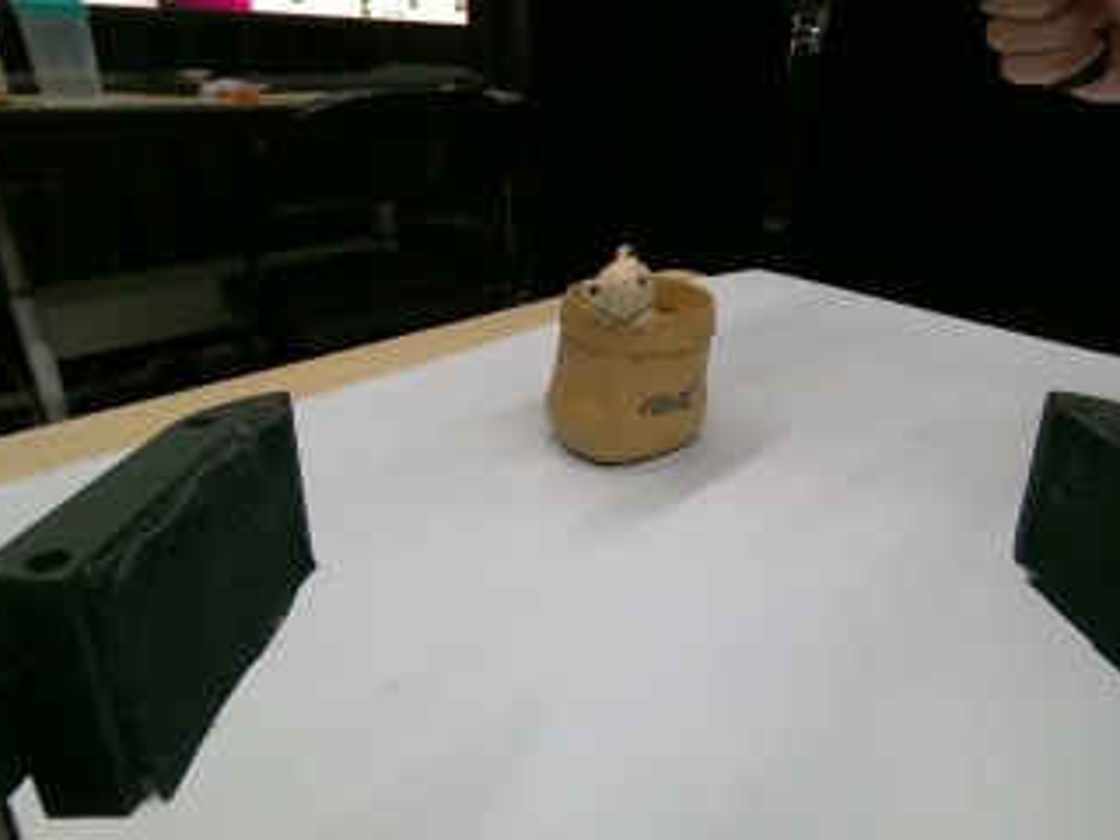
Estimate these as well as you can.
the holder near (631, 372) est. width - 73 mm
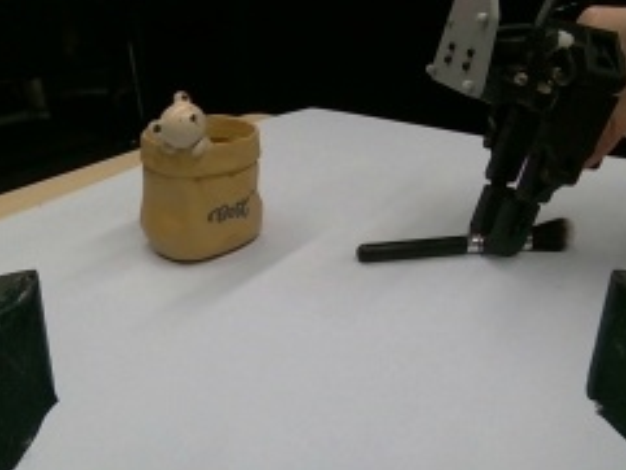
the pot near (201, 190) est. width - 74 mm
